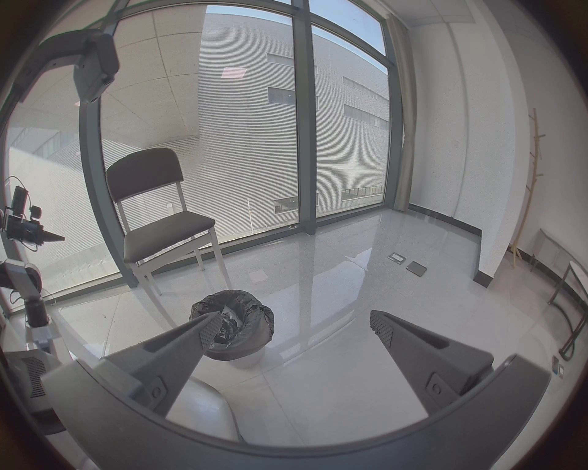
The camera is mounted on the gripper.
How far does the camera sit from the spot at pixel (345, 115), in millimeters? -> 1309 mm
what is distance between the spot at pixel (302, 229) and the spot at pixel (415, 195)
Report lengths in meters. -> 1.884 m
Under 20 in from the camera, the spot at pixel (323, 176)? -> No
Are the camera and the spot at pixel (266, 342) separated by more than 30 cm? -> Yes
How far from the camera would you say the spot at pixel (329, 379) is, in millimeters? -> 434 mm
